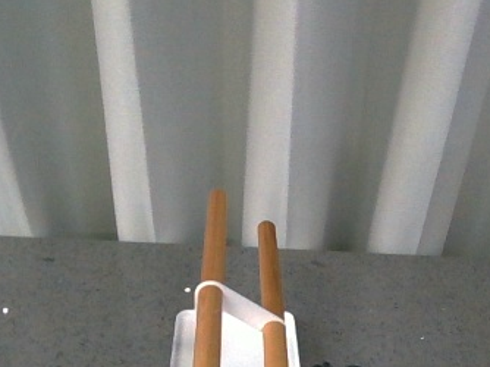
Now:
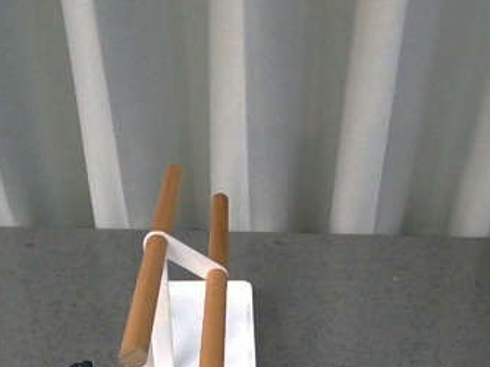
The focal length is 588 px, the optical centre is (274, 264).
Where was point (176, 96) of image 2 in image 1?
[212, 102]
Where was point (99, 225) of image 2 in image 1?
[122, 237]
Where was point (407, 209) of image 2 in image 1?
[451, 227]
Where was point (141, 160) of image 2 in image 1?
[171, 171]
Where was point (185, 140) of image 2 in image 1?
[219, 149]
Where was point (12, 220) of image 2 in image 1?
[29, 229]
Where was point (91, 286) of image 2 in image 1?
[119, 312]
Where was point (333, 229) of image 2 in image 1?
[373, 248]
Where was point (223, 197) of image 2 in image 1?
[271, 226]
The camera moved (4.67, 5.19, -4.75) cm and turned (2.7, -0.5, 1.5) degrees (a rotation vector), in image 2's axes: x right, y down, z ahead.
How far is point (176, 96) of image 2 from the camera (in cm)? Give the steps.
Same point in image 1: (212, 102)
Lens distortion: small
Without the rotation = (212, 102) rotated by (-2.7, 0.5, -1.5) degrees = (214, 133)
Disparity in x = 214 - 176 = 38 px
Pixels from centre = 214 - 274 = -60 px
Depth = (focal length × move right - pixels from centre × move ahead) / disparity = (588 × 4.67 - (-60) × (-4.75)) / 38 = (2745.96 - 285) / 38 = 2460.96 / 38 = 64.8 cm
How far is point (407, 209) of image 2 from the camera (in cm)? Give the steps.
Same point in image 1: (451, 227)
Lens distortion: small
Without the rotation = (451, 227) rotated by (-2.7, 0.5, -1.5) degrees = (456, 250)
Disparity in x = 456 - 407 = 49 px
Pixels from centre = 456 - 274 = 182 px
Depth = (focal length × move right - pixels from centre × move ahead) / disparity = (588 × 4.67 - 182 × (-4.75)) / 49 = (2745.96 - (-864.5)) / 49 = 3610.46 / 49 = 73.7 cm
